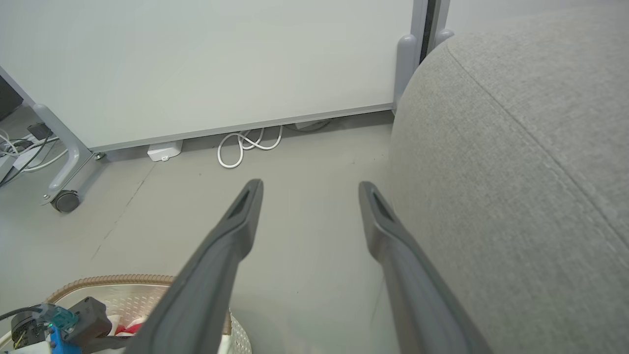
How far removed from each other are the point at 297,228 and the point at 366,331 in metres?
0.225

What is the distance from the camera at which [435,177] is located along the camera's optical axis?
0.207 metres

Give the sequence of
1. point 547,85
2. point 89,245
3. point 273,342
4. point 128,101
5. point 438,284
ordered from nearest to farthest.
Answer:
1. point 438,284
2. point 547,85
3. point 273,342
4. point 89,245
5. point 128,101

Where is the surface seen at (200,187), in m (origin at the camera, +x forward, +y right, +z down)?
(0.639, -0.299, 0.034)

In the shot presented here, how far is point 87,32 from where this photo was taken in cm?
49.0

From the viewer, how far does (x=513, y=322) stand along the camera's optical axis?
118mm

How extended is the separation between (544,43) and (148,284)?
49.1cm

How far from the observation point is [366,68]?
56.9 cm

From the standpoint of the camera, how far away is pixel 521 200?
12.7cm

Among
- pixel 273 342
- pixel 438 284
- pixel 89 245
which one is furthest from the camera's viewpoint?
pixel 89 245

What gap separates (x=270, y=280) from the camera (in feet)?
1.463

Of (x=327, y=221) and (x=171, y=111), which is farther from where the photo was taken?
(x=171, y=111)

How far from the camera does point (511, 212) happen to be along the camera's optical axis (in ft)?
0.430

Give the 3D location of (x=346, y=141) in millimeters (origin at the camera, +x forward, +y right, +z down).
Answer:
(678, 96, -95)

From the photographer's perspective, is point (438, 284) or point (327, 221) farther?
point (327, 221)

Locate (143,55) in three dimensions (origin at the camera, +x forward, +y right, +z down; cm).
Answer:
(53.1, -38.3, -27.2)

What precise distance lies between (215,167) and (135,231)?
0.246m

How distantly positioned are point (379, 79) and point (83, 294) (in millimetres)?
687

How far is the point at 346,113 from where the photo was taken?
0.659 metres

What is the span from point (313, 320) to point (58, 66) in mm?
802

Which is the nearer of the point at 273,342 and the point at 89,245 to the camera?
the point at 273,342

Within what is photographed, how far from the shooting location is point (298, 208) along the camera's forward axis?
54.8 cm

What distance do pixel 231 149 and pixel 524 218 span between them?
2.335 feet
